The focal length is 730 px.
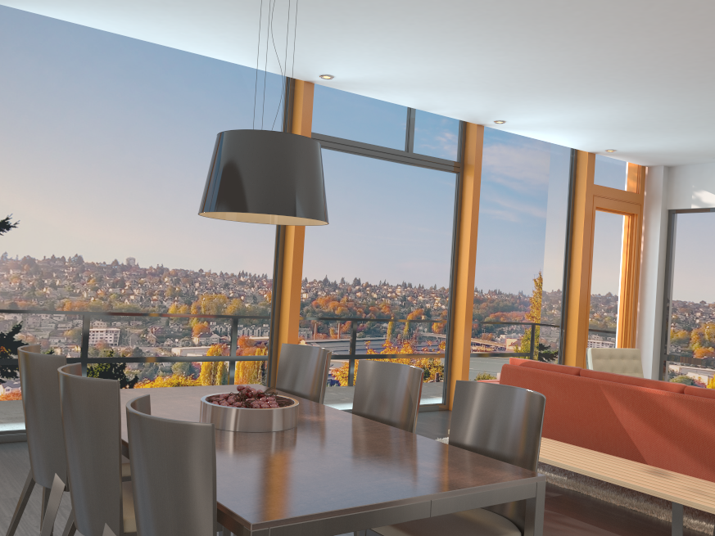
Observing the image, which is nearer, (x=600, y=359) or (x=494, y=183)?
(x=600, y=359)

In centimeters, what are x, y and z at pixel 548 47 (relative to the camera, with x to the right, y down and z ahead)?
(139, -161, 531)

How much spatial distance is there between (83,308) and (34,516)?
2154 millimetres

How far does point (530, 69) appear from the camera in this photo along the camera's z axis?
5.87 meters

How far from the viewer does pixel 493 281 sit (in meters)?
8.41

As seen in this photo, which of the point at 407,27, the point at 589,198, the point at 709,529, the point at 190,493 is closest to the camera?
the point at 190,493

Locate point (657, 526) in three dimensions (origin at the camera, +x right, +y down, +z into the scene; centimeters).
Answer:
(180, 155, 433)

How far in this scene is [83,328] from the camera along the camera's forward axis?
5.71 metres

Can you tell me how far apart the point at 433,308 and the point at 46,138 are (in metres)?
4.21

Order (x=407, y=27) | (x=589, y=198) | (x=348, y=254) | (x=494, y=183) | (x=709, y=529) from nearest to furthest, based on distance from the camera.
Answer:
(x=709, y=529) < (x=407, y=27) < (x=348, y=254) < (x=494, y=183) < (x=589, y=198)

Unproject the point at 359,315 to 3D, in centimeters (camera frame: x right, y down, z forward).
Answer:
(2, 48, 729)

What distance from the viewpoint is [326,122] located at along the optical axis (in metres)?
7.01

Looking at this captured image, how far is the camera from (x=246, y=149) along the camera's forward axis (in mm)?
2947

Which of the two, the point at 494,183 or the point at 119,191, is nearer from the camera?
the point at 119,191

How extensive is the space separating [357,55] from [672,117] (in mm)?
3355

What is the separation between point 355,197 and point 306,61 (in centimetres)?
161

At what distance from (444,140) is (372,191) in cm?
115

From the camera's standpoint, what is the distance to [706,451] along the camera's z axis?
423 centimetres

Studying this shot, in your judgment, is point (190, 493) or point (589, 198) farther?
point (589, 198)

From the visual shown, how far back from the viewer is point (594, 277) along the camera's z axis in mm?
9371

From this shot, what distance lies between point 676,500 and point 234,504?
264 centimetres

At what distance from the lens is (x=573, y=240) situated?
30.1 feet

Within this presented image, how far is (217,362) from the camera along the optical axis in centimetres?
639
